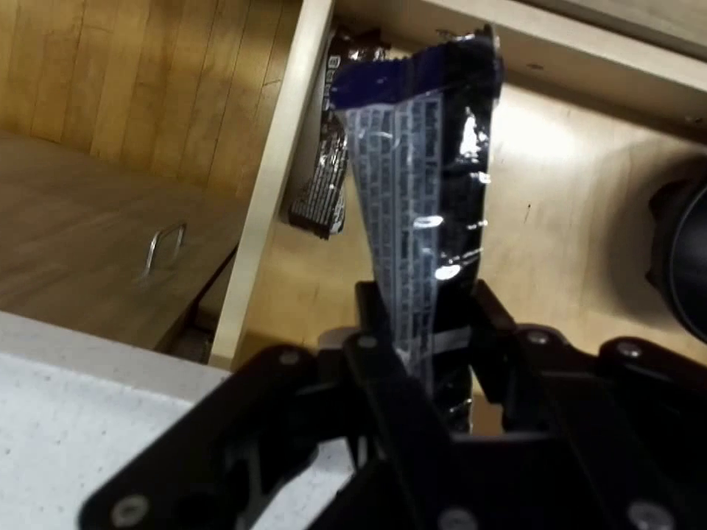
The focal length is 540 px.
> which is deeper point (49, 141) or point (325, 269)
point (49, 141)
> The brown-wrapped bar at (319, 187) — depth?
336 millimeters
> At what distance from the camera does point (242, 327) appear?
296 millimeters
